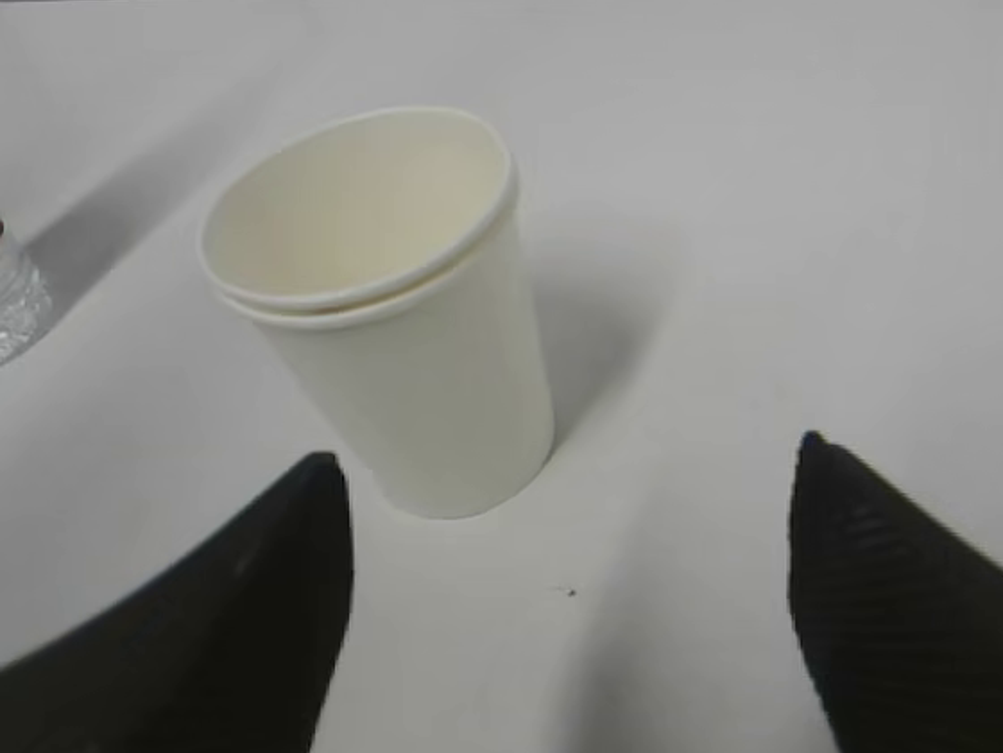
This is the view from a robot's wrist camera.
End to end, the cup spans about 4.2 inches.
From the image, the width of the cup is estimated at 2.5 inches.
